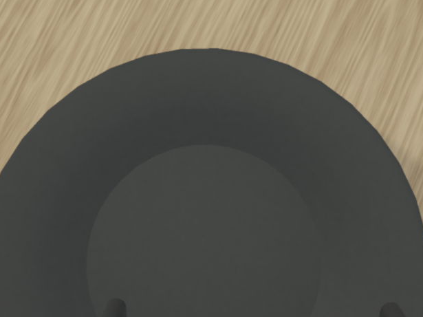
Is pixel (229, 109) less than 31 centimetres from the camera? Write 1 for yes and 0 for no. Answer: 1
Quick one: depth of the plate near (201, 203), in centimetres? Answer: Looks like 19 centimetres.
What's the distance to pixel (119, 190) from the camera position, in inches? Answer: It's about 7 inches away.
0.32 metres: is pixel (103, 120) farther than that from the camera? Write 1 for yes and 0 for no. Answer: 0
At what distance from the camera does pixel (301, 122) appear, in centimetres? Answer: The depth is 18 centimetres.
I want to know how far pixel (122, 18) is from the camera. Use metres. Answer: It's 0.21 metres away.
